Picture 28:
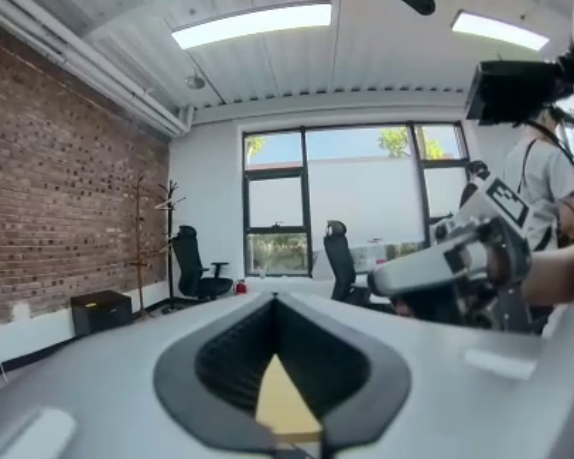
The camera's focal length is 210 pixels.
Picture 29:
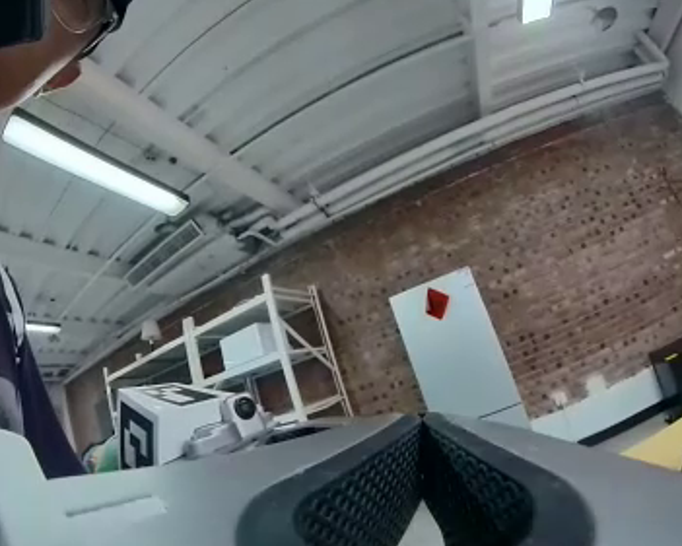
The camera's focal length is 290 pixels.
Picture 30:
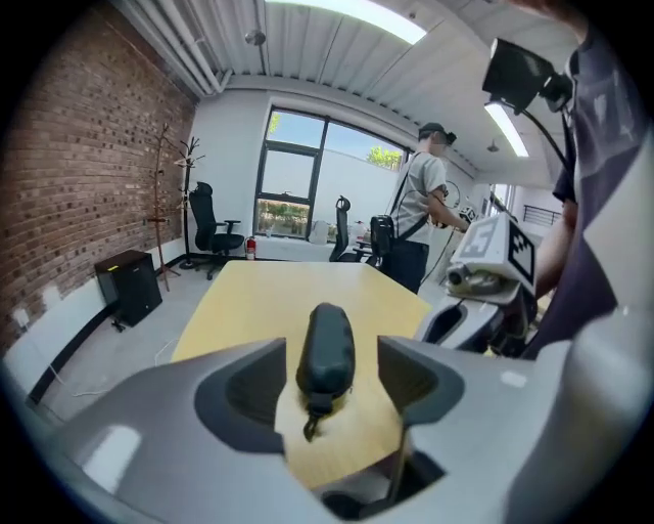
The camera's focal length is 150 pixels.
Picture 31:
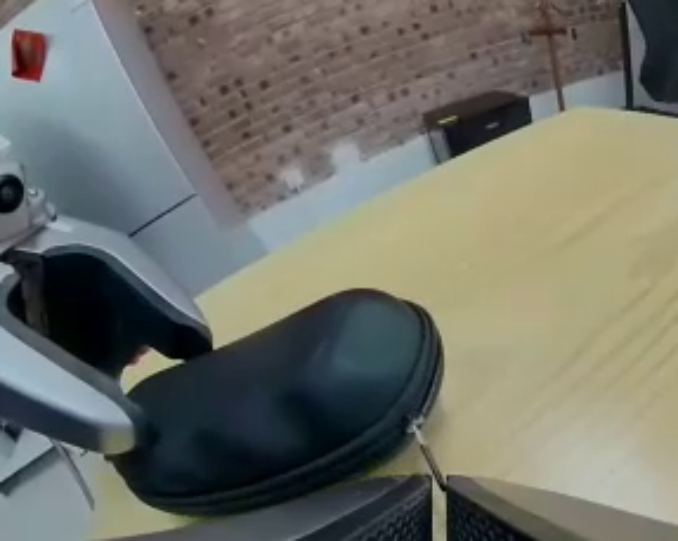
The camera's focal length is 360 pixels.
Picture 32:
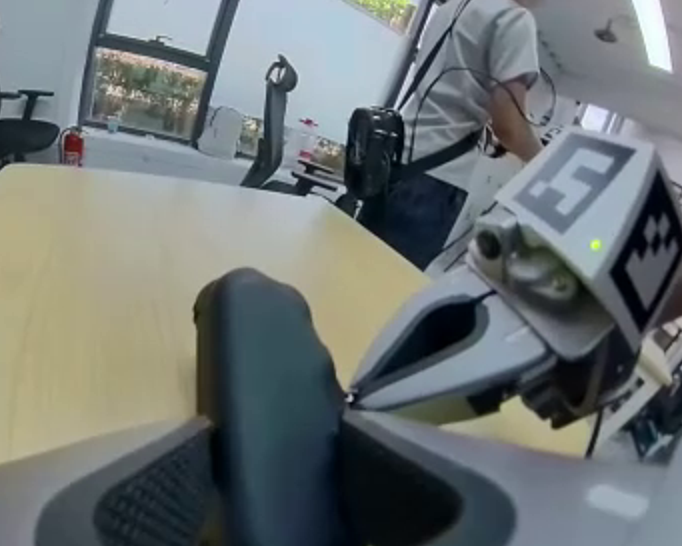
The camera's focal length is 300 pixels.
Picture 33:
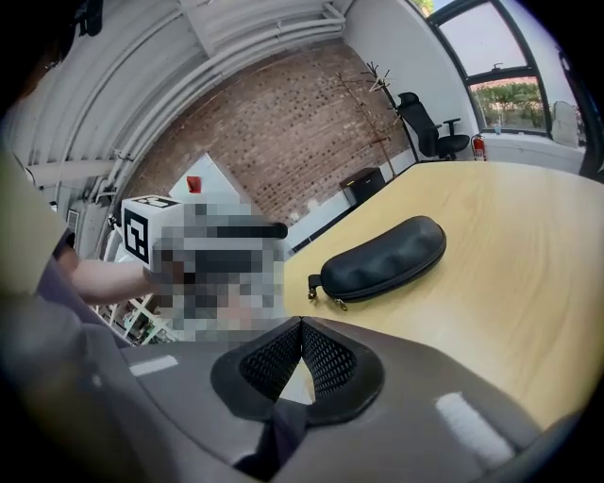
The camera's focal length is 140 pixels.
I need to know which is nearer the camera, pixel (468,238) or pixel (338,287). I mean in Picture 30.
pixel (468,238)
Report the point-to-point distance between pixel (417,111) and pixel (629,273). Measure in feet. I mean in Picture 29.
7.0
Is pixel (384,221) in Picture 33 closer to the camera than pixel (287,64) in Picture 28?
Yes
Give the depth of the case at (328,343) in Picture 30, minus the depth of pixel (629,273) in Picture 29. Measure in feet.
-4.3
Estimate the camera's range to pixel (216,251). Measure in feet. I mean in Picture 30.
5.5
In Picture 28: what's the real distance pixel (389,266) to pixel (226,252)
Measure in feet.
9.2
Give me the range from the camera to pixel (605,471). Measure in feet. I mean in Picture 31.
0.3
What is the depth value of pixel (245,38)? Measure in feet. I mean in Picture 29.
4.4
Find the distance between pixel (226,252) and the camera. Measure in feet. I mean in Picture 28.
9.3
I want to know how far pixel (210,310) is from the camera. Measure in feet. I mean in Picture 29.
10.5
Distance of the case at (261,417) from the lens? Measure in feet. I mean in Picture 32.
0.3
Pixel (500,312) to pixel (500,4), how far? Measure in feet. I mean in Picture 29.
7.1
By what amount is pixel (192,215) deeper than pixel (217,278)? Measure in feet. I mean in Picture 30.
4.6
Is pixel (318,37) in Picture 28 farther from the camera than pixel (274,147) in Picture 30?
No
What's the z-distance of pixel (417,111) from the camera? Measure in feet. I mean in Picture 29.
6.8
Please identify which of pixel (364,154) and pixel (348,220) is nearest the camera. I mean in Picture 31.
pixel (348,220)
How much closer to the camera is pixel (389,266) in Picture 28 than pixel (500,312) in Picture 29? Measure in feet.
5.8
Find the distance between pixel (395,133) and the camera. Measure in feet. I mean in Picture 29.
7.5
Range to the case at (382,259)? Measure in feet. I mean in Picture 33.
0.5
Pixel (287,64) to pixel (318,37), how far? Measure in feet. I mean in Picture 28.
1.7
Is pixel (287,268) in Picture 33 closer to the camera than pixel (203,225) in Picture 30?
Yes
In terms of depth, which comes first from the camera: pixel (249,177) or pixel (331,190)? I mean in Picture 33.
pixel (249,177)
